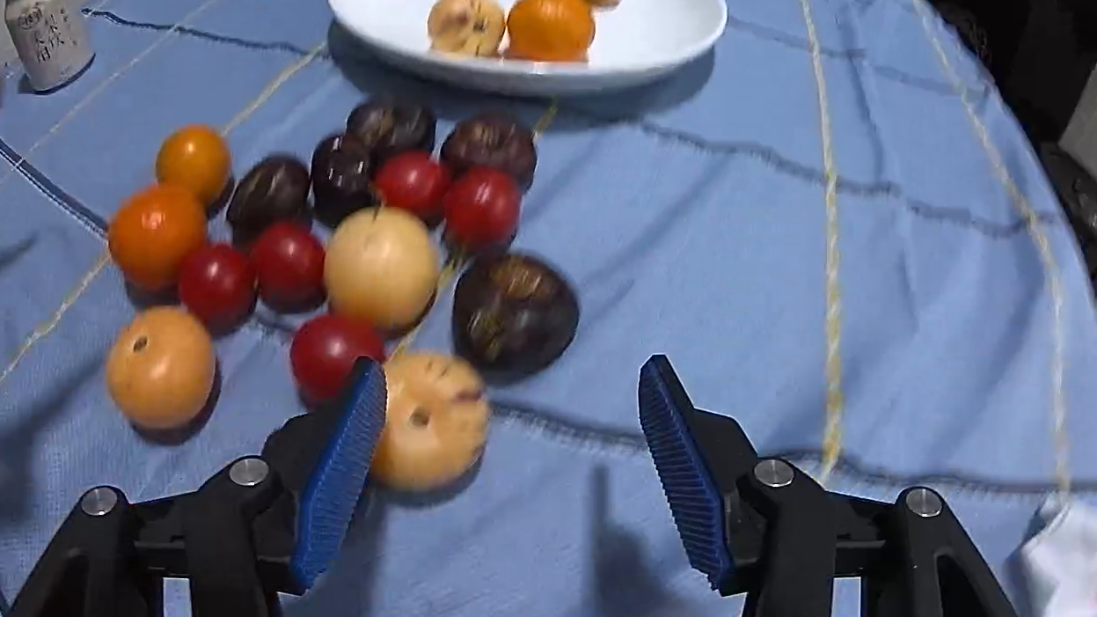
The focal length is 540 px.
* **the dark purple-brown fruit located at (513, 311) width, estimated (m):** 0.042
* **distant one of the white plate located at (669, 17), the orange located at (161, 223):** white plate
* **distance camera to the dark purple-brown fruit located at (513, 311) (m):** 0.172
